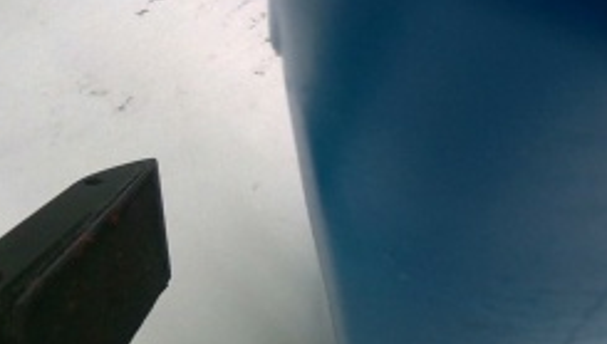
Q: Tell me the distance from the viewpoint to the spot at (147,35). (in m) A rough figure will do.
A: Approximately 0.23 m.
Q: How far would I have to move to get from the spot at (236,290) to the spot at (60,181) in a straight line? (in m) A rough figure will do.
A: Approximately 0.08 m.
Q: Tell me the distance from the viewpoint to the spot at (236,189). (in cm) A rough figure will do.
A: Approximately 19 cm.
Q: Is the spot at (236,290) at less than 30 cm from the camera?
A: Yes.
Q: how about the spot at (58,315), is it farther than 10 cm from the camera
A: No.
